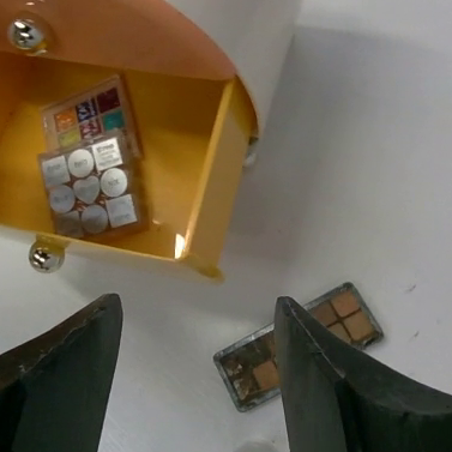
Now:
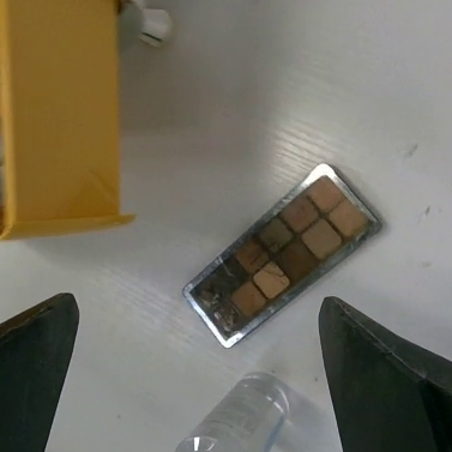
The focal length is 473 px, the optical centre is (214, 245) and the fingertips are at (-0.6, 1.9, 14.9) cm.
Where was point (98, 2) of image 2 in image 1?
[245, 135]
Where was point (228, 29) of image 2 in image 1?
[294, 173]
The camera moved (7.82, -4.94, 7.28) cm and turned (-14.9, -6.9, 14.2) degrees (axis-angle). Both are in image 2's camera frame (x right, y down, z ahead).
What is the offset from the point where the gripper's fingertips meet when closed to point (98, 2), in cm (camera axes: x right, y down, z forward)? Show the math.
Same point in image 1: (245, 135)
Lens distortion: small
Corrected for the turn = (245, 135) rotated by (14.9, 6.9, -14.2) degrees = (261, -20)
Shift in x = 261 − 98 = 163 px
Pixels from centre = 261 − 214 = 47 px
Depth = (focal length × move right − pixels from centre × move ahead) ÷ shift = (473 × 7.82 − 47 × 7.28) ÷ 163 = (3698.86 − 342.16) ÷ 163 = 3356.7 ÷ 163 = 20.6 cm
Right of the camera = (x − centre x) × depth ÷ focal length = (98 − 214) × 20.6 ÷ 473 = -5.1 cm
Down from the camera = (y − centre y) × depth ÷ focal length = (2 − 245) × 20.6 ÷ 473 = -10.6 cm
Offset = (right, down, depth) − fingertips = (-5.1, -10.6, 20.6) − (-0.6, 1.9, 14.9) = (-4.5, -12.5, 5.7) cm
Would the fingertips close on that exact spot? no
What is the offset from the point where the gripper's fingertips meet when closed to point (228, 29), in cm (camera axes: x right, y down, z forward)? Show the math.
Same point in image 1: (294, 173)
Lens distortion: small
Corrected for the turn = (294, 173) rotated by (14.9, 6.9, -14.2) degrees = (324, 8)
Shift in x = 324 − 228 = 96 px
Pixels from centre = 324 − 214 = 110 px
Depth = (focal length × move right − pixels from centre × move ahead) ÷ shift = (473 × 7.82 − 110 × 7.28) ÷ 96 = (3698.86 − 800.8) ÷ 96 = 2898.06 ÷ 96 = 30.2 cm
Right of the camera ≈ 0.9 cm
Down from the camera ≈ -14.0 cm
Offset = (right, down, depth) − fingertips = (0.9, -14.0, 30.2) − (-0.6, 1.9, 14.9) = (1.5, -15.9, 15.3) cm
Would the fingertips close on that exact spot? no
